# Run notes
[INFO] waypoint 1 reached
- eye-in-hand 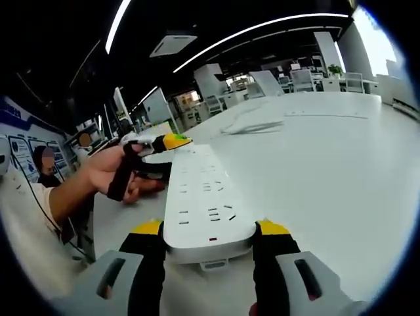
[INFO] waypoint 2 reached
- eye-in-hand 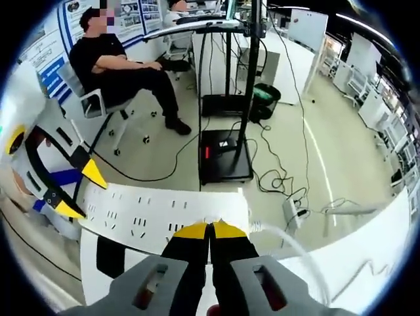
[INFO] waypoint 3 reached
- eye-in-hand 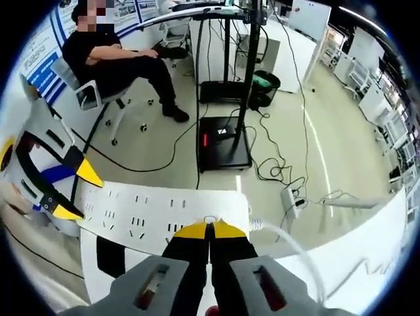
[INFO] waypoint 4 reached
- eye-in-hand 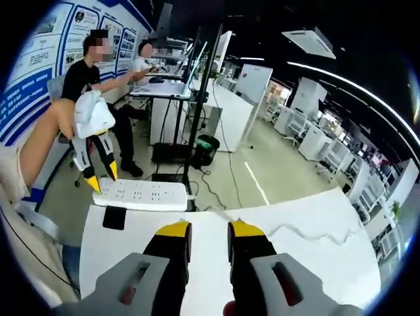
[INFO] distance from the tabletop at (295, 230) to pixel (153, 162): 147.1 cm
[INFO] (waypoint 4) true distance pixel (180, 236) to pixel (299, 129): 372.1 cm
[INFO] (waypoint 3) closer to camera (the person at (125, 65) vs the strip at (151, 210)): the strip
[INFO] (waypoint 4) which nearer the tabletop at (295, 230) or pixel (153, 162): the tabletop at (295, 230)
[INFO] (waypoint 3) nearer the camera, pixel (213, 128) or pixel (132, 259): pixel (132, 259)
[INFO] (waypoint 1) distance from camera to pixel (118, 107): 282.4 cm
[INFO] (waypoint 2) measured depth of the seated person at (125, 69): 60.2 cm
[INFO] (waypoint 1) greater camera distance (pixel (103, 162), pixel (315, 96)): pixel (315, 96)
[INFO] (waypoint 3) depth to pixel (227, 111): 120.2 cm
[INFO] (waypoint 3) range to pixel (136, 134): 111.9 cm
